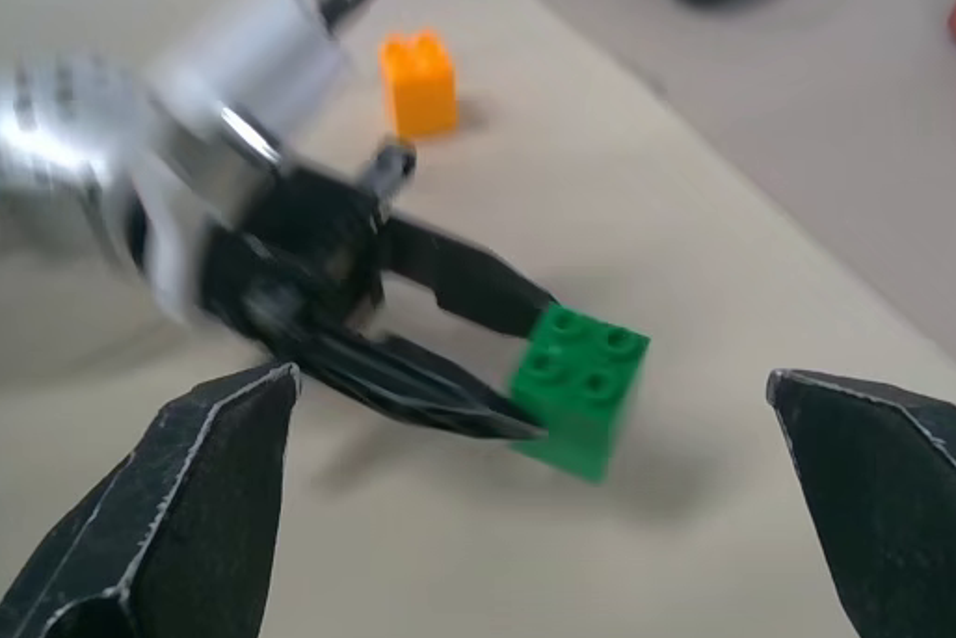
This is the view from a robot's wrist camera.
Query: How far does the orange-yellow cube lie from the point of view of this shot, in inches?
Result: 13.3
Query: What would the orange-yellow cube measure tip to tip, in inches?
Result: 1.8
Query: Tell me the width of the orange-yellow cube in the real world. Report lengths in inches.
Result: 1.3
